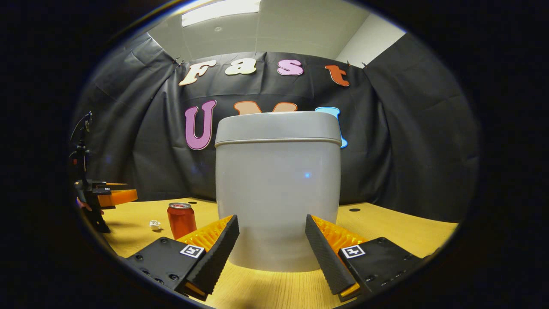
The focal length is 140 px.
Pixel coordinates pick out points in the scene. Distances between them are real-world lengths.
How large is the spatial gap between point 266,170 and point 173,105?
0.983 metres

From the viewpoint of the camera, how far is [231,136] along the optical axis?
0.174m

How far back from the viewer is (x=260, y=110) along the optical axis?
2.257ft

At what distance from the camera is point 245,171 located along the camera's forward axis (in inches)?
6.64

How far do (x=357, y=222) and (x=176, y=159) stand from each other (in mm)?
1053

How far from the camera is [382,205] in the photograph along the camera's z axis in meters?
0.649

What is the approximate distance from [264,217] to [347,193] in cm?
66.9

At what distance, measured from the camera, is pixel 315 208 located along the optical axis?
159 millimetres

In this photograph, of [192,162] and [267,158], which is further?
[192,162]

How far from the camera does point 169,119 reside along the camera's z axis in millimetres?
678

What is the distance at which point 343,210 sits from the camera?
58.6 centimetres

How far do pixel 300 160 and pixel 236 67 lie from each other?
0.973 meters

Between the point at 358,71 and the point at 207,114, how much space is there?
4.260 ft

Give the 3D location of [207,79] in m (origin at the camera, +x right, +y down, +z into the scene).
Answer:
(-0.477, -0.631, 0.713)

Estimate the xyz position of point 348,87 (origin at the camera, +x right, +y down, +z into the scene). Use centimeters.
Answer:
(54.3, -60.3, 77.2)

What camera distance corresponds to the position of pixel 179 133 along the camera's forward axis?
0.701 metres

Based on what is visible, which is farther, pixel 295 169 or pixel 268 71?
pixel 268 71

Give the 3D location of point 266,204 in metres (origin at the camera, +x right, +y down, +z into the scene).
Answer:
(-0.012, 0.066, 0.162)

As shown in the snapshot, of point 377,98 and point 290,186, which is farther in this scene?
point 377,98

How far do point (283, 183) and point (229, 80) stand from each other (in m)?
0.879

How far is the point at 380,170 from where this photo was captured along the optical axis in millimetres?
657
